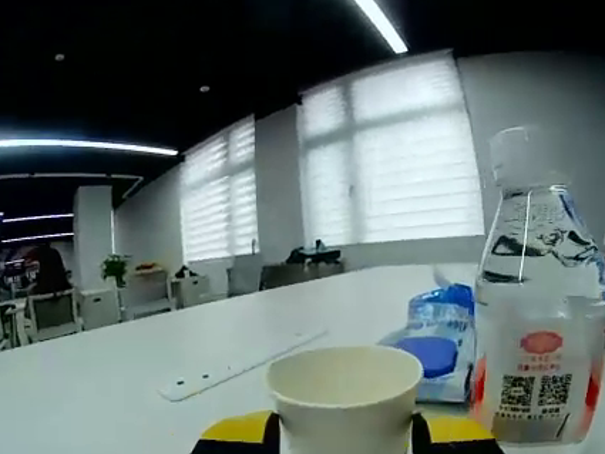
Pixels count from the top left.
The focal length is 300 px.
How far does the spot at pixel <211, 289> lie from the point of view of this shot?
Approximately 10.8 ft.
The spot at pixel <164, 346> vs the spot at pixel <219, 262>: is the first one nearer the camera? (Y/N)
Y.
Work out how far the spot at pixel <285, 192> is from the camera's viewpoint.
Approximately 10.2 ft.
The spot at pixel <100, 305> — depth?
Approximately 7.3 ft.
